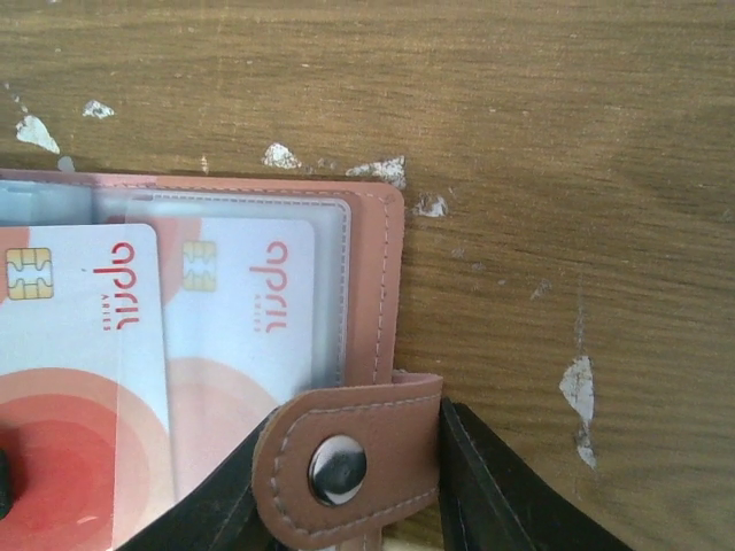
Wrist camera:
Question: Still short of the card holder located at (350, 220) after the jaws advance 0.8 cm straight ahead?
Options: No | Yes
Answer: Yes

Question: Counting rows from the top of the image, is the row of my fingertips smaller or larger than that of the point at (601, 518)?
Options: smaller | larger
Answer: smaller

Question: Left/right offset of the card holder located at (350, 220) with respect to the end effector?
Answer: 0.4 cm left

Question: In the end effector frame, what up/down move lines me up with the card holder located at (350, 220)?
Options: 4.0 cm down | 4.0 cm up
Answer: 4.0 cm up

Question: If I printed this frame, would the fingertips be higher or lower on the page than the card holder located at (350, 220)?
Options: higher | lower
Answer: lower

